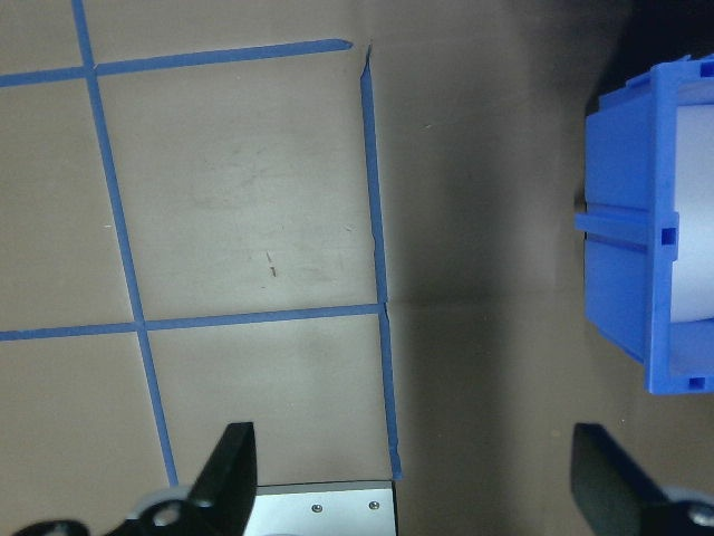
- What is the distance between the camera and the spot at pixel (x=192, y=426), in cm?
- 53.4 cm.
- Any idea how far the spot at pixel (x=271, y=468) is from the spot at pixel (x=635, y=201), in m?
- 0.426 m.
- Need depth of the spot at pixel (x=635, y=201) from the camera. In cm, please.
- 34.9 cm.
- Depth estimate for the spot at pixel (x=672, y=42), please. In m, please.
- 0.429 m.
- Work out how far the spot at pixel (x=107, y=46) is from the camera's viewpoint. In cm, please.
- 44.5 cm.
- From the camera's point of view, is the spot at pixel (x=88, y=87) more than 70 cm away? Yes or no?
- No.
